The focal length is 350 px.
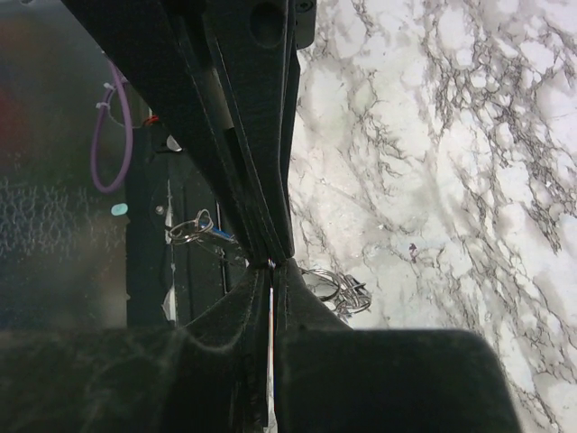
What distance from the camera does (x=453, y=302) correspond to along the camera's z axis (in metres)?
0.41

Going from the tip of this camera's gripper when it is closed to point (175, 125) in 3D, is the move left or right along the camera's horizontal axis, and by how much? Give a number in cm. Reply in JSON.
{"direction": "left", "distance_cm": 2.4}

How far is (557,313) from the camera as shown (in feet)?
1.32

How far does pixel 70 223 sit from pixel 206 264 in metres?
0.20

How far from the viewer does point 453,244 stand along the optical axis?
1.424 feet

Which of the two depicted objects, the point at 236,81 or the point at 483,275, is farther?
the point at 483,275

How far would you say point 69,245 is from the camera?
1.543ft

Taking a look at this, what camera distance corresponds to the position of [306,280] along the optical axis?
1.425 ft

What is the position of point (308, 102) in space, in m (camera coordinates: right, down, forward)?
(0.025, -0.168, 0.509)

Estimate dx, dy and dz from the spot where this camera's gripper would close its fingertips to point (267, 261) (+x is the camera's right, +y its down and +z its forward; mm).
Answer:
(-3, -4, -21)

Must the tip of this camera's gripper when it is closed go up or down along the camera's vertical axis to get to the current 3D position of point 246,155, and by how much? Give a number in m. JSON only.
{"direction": "up", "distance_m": 0.037}

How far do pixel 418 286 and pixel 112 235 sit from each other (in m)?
0.40

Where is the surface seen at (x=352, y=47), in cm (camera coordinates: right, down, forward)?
(9.2, -26.0, 53.2)

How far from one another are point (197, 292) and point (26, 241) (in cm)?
25.5

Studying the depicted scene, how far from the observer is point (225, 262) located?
1.477 feet

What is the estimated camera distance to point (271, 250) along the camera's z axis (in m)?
0.12

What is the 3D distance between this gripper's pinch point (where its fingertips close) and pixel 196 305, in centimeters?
32.0

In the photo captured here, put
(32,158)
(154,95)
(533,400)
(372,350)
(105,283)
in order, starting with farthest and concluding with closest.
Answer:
(32,158)
(105,283)
(533,400)
(154,95)
(372,350)

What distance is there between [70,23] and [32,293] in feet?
1.47

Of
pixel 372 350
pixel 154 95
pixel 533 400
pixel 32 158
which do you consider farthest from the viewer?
pixel 32 158

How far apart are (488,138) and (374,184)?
168mm

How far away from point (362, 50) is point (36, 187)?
517 millimetres

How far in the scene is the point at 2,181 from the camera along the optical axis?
0.51 m

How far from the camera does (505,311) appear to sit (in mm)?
407

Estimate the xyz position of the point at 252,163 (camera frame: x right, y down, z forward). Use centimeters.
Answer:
(-1.1, -1.6, 10.0)

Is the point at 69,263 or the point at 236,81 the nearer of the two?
the point at 236,81
